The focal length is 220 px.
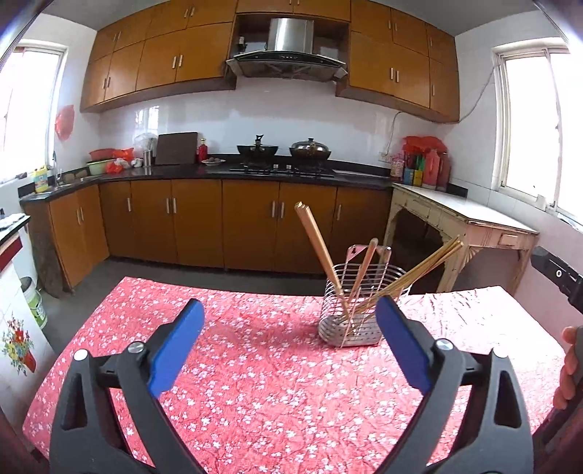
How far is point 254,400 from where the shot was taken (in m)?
0.25

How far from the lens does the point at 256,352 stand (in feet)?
1.09

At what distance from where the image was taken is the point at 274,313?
0.43 m

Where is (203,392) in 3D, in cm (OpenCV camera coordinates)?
(-12.4, 22.0, 24.6)

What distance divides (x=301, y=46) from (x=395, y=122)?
109.8cm

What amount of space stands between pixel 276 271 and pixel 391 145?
1534 mm

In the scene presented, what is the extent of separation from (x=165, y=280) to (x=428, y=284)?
173.8 cm

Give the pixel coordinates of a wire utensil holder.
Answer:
[359,321]

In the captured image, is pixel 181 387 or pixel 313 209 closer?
pixel 181 387

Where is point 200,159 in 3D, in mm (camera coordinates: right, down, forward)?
(-775, -665, 1731)

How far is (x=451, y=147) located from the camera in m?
1.58

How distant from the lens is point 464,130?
53.67 inches

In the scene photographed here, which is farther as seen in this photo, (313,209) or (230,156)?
(230,156)

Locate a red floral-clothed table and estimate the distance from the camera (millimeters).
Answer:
(255, 383), 277 millimeters

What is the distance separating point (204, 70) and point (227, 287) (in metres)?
1.59

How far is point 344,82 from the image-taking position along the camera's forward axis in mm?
1401

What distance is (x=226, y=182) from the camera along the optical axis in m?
1.36

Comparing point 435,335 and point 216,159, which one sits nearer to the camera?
point 435,335

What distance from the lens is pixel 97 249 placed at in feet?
4.46
